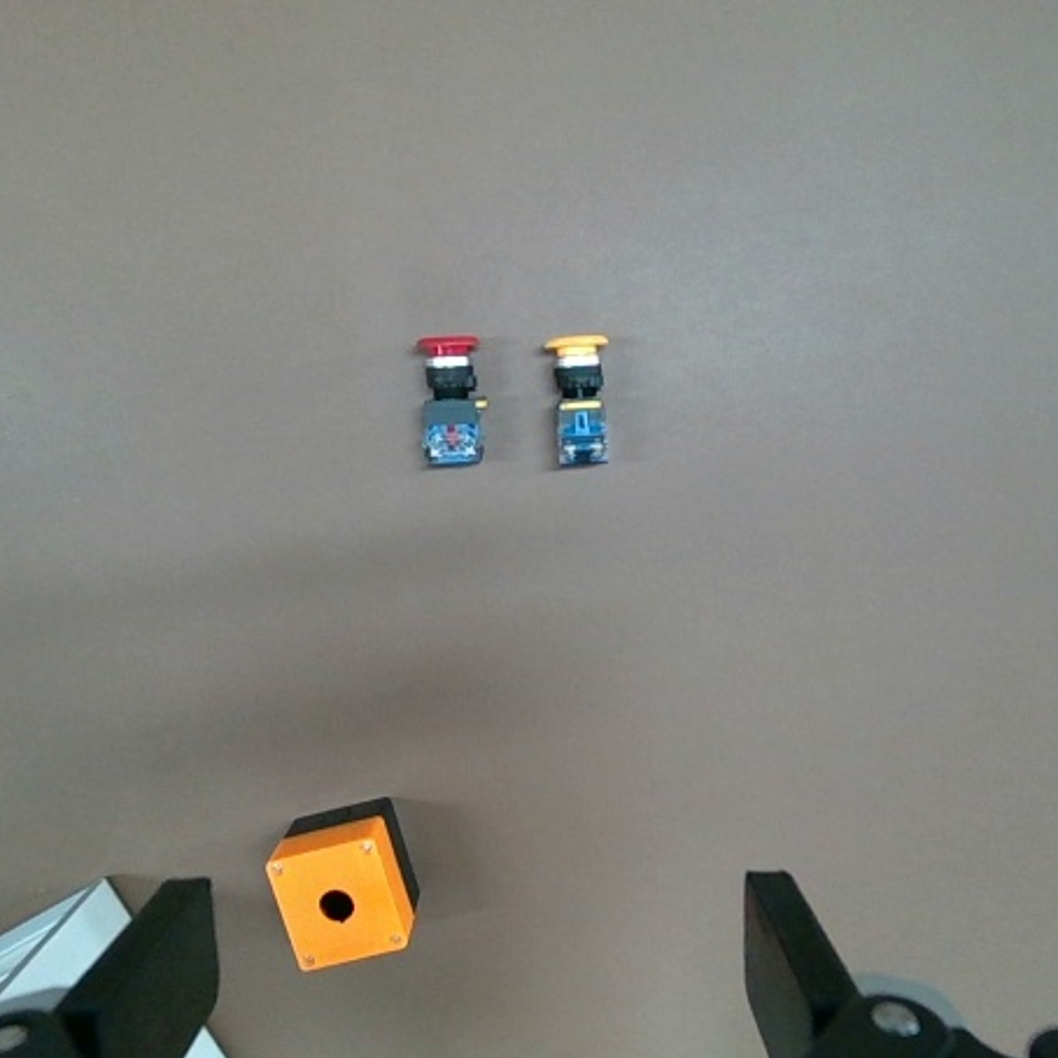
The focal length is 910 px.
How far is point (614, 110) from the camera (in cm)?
54.2
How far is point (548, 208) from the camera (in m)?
0.553
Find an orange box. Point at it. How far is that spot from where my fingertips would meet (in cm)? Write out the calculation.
Where the fingertips would meet: at (479, 891), depth: about 16.4 cm
Orange box: at (339, 872), depth: about 56.4 cm
Ahead = object depth - fingertip depth = 56.4 - 16.4 = 40.0 cm
Right of the fingertips: about -11.5 cm
Down from the fingertips: about 13.5 cm
Total distance = sqrt(ahead^2 + right^2 + down^2) = sqrt(40.0^2 + (-11.5)^2 + 13.5^2) = 43.8 cm
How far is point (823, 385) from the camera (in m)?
0.568
